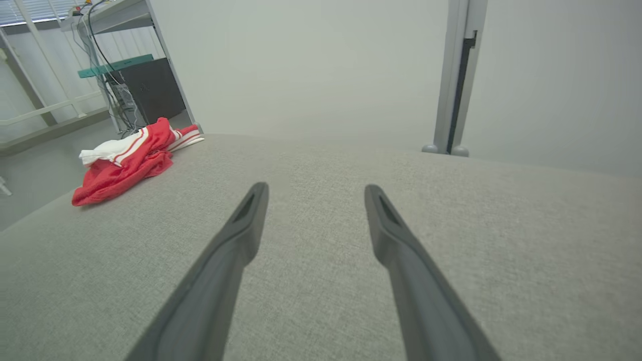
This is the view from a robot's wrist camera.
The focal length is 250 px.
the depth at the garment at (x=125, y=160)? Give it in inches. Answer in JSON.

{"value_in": 15.0}

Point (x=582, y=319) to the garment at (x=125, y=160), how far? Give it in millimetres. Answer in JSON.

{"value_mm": 546}

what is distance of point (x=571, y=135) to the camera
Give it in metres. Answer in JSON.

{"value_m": 0.476}

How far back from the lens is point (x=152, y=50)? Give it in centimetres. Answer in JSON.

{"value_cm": 268.6}

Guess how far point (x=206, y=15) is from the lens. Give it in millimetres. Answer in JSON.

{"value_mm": 747}

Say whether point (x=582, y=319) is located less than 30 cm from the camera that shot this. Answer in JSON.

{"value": true}

